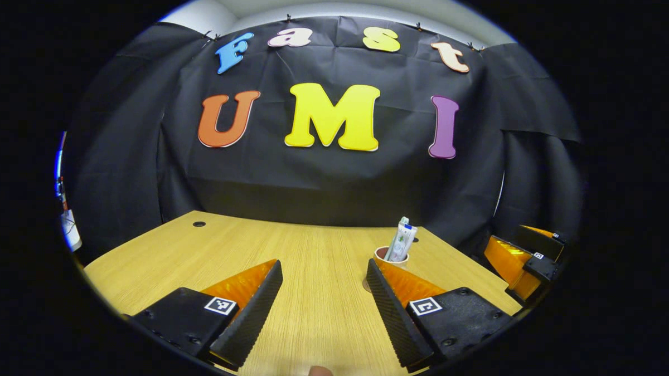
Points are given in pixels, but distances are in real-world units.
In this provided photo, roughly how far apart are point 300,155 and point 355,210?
1.056ft

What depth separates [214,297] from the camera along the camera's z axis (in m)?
0.062

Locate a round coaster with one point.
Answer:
(365, 286)

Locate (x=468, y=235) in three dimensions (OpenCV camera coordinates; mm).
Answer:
(696, 276, 698)

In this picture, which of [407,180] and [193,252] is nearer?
[193,252]

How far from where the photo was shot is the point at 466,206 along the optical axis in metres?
0.682

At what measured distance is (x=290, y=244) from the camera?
53.2 centimetres

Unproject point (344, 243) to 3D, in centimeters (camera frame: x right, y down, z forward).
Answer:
(3.4, 21.5, 58.5)

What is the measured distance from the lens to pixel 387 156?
2.190 ft

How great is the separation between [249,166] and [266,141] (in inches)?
5.18

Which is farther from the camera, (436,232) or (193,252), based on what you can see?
(436,232)

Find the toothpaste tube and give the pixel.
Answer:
(402, 241)

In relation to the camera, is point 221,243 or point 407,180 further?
point 407,180

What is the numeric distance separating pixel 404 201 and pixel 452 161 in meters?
0.337

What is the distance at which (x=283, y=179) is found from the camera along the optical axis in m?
0.658

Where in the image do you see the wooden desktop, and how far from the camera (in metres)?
[308, 248], 0.521 metres

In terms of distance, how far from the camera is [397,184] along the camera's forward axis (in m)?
0.693

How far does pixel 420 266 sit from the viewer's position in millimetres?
433

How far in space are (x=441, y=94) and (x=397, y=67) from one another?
25.9 centimetres

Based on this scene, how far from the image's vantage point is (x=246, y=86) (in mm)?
592
